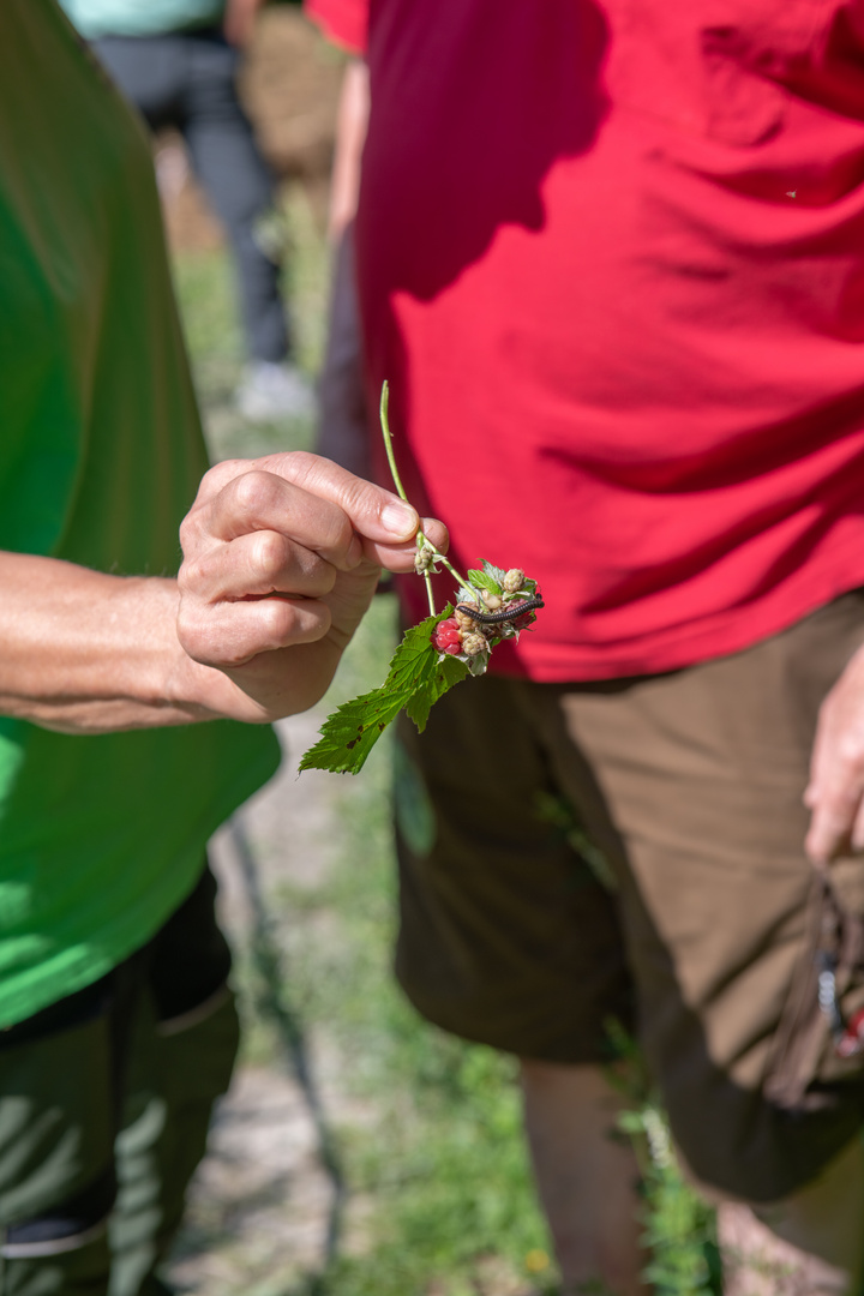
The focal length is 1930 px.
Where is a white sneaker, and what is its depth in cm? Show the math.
Position in the image: (275, 393)
Opposite edges: (238, 389), (315, 397)
Size in pixels = √((315 − 238)² + (397 − 389)²) = 77 px
Actual size ≈ 20.0 cm
Distance from the camera = focal length × actual size ÷ size in pixels = 1930 × 20.0 ÷ 77 = 501.3 cm
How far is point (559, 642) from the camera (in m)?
1.547
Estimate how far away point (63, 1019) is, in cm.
150.5
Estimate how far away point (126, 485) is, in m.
1.514
